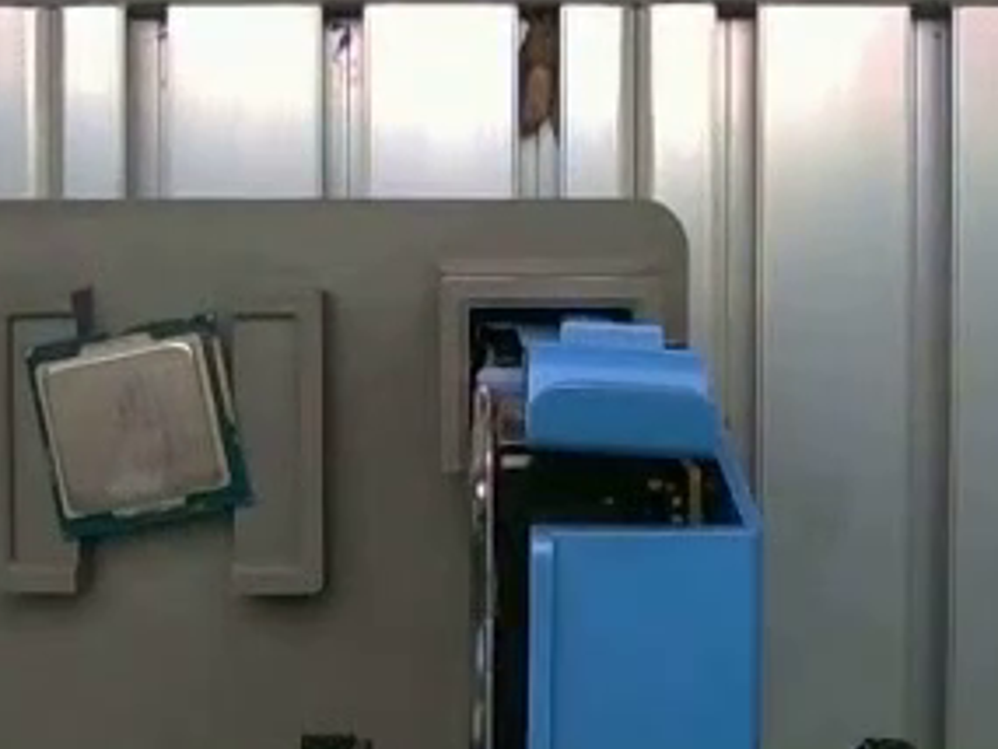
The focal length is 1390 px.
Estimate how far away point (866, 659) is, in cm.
28.4
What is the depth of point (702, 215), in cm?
28.2
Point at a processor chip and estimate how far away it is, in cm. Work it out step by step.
Position in the image: (131, 407)
Endpoints: (47, 445), (233, 408)
Apparent size = sqrt((233 - 47)^2 + (445 - 408)^2) = 190 px
Real size ≈ 3.6 cm
Distance from the camera = focal length * real size / apparent size = 1390 * 3.6 / 190 = 26.3 cm
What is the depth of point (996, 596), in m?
0.283
